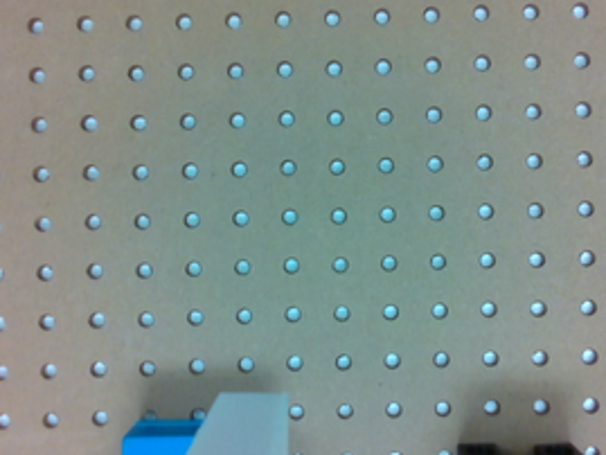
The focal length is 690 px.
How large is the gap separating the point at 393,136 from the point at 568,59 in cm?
9.6

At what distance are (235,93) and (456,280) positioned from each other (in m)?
0.146

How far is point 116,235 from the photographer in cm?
35.3

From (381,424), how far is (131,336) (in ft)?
0.441

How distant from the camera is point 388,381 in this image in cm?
34.9

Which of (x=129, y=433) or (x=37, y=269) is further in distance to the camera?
(x=37, y=269)

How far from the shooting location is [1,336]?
35.4 centimetres

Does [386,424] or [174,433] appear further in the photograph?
[386,424]

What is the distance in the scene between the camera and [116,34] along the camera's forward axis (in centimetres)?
35.2

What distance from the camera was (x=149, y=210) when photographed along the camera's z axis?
352 millimetres

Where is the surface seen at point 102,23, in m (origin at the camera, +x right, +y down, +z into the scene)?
(-0.100, -0.102, 0.352)

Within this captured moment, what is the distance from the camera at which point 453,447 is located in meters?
0.349

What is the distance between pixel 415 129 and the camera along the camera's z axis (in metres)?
0.348

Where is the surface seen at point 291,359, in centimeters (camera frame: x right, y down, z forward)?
(-0.6, 6.7, 35.2)

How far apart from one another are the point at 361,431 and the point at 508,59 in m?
0.202

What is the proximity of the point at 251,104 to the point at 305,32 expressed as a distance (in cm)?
4.5

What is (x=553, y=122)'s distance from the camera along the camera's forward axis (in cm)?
34.7

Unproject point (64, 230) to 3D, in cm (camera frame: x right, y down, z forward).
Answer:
(-12.0, 0.2, 35.3)

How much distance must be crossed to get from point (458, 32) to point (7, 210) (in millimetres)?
243

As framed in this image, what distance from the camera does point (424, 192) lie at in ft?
1.143
